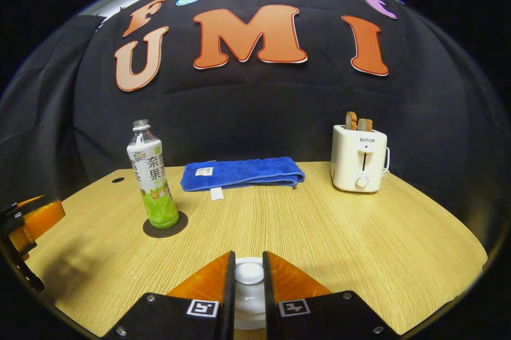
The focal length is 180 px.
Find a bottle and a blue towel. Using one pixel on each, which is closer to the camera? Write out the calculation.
Bottle: at (144, 149), depth ≈ 25.0 cm
Blue towel: at (275, 170), depth ≈ 55.1 cm
Depths: 25.0 < 55.1
Answer: bottle
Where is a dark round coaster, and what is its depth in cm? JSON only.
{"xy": [159, 233], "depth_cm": 30.3}
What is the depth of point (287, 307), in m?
0.063
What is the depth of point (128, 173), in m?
0.726
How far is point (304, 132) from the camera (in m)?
0.613
